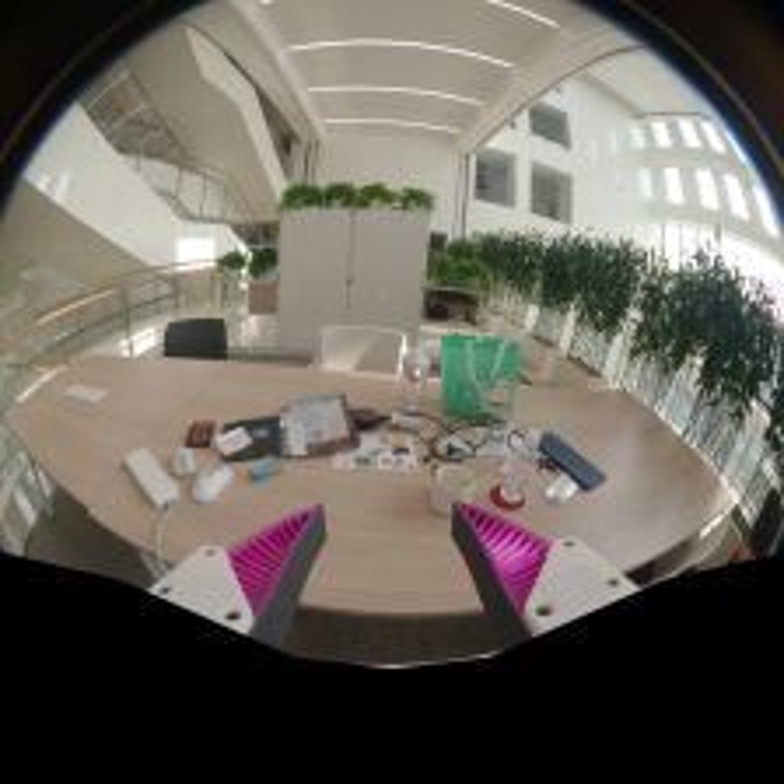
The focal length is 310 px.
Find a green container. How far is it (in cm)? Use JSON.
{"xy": [477, 372], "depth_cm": 92.3}
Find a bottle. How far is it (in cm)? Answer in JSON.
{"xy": [414, 365], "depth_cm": 90.0}
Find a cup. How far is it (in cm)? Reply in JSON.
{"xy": [446, 491], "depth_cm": 56.9}
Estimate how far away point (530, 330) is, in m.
3.954
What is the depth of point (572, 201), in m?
5.671
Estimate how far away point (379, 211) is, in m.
2.713
